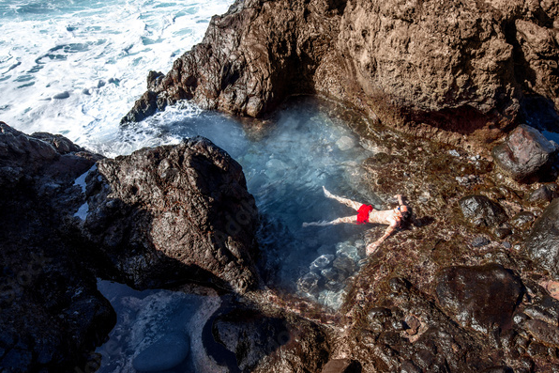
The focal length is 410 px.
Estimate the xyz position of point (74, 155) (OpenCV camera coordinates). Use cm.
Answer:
(-340, -52, 777)

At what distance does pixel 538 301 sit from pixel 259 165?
493 centimetres

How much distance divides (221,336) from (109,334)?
58.4 inches

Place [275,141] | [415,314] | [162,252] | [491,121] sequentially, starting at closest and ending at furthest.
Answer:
[415,314] → [162,252] → [491,121] → [275,141]

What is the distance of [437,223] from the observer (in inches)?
225

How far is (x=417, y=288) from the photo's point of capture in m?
4.91

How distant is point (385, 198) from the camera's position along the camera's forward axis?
6.26 metres

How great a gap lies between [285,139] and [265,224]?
7.17 ft

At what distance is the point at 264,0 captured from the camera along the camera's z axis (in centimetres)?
872

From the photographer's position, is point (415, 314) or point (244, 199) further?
point (244, 199)

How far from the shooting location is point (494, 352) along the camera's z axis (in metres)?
4.13

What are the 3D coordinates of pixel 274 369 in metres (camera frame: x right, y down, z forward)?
(-0.02, 2.02, 4.52)

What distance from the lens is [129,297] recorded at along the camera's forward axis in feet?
19.1

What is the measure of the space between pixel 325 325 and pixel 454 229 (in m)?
2.37

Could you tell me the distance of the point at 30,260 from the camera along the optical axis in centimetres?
579

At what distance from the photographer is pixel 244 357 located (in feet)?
15.5

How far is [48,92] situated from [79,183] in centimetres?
549

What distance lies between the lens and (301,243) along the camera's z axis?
234 inches

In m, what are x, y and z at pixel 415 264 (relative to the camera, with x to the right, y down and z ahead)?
(1.85, 1.05, 5.22)

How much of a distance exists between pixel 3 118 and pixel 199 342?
27.7 ft

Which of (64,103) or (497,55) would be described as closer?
(497,55)

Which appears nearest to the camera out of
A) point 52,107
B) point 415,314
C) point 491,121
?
point 415,314
